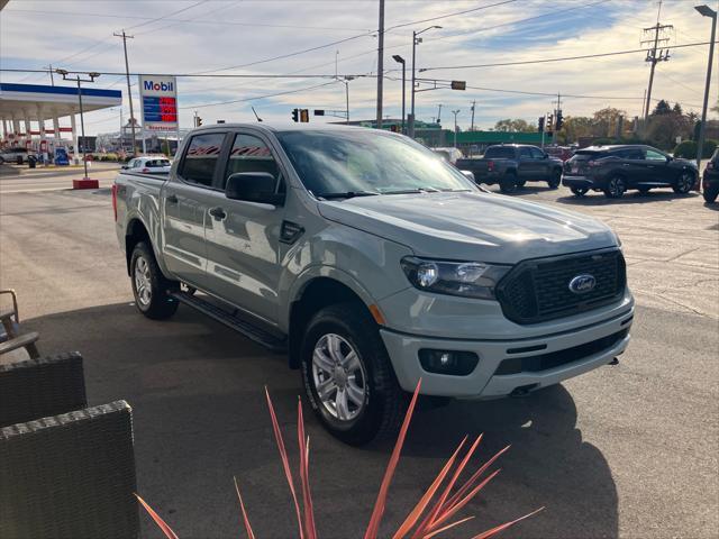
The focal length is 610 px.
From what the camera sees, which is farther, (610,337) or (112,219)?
(112,219)

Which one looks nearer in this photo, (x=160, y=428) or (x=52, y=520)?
(x=52, y=520)

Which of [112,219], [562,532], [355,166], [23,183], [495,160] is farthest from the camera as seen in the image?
[23,183]

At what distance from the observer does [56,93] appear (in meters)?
59.6

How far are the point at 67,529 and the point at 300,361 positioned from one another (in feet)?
6.71

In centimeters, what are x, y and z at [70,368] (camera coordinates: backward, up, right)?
(-263, -43, -124)

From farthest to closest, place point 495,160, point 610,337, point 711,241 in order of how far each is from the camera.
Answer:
point 495,160, point 711,241, point 610,337

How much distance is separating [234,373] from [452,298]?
8.16ft

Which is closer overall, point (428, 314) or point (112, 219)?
point (428, 314)

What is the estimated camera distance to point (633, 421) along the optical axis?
4109 mm

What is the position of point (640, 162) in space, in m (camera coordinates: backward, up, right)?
(-21.19, 3.71, 9.73)

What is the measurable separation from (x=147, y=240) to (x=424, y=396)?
415 cm

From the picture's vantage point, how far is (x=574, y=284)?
3.45m

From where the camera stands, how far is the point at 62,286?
8203 millimetres

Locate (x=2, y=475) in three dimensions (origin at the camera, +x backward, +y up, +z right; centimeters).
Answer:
(-200, -67, -117)

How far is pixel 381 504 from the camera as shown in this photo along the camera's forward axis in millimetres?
1153

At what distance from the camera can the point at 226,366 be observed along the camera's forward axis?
5.18 metres

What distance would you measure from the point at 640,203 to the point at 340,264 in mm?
18442

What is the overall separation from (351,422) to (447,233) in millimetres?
1272

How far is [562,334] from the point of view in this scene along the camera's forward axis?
3.34m

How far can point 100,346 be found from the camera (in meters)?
5.68

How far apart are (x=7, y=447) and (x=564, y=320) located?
8.82 feet

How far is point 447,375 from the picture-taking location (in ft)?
10.6
